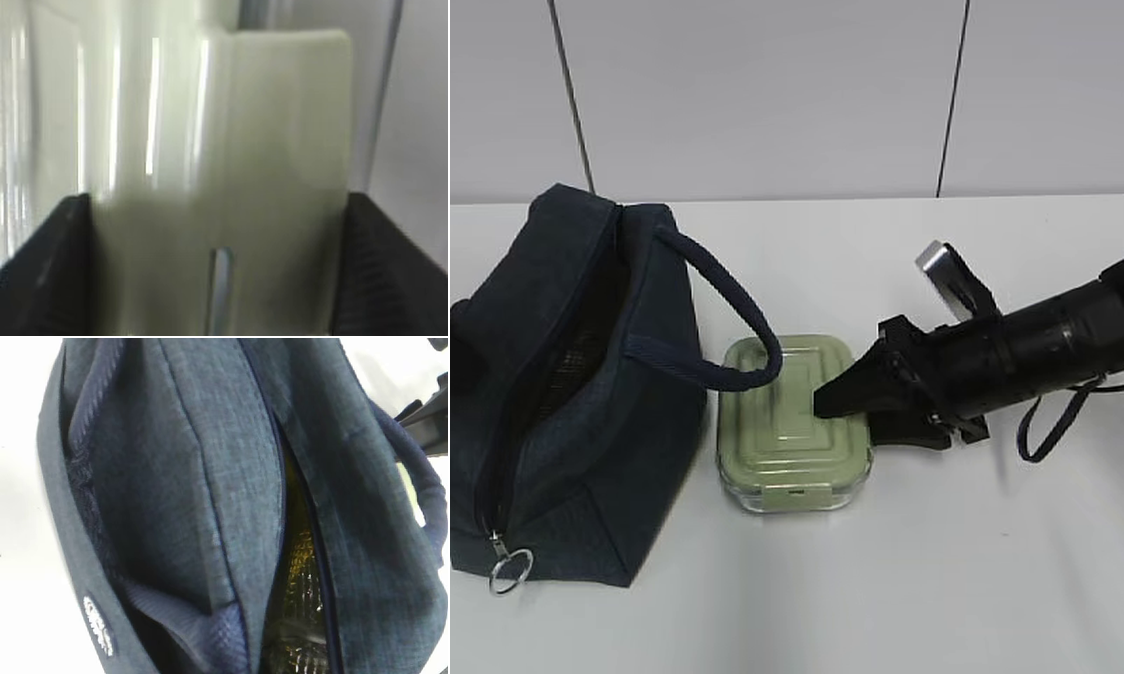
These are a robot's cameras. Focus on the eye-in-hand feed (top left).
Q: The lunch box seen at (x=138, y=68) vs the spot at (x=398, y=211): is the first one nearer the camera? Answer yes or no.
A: yes
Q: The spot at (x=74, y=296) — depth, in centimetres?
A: Looks like 9.7 centimetres.
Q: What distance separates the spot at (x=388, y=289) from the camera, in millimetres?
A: About 86 millimetres.
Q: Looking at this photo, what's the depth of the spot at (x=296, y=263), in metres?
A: Looks like 0.104 metres.
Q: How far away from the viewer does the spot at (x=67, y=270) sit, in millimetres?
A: The depth is 92 millimetres.
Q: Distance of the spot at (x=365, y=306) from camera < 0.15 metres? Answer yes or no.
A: yes
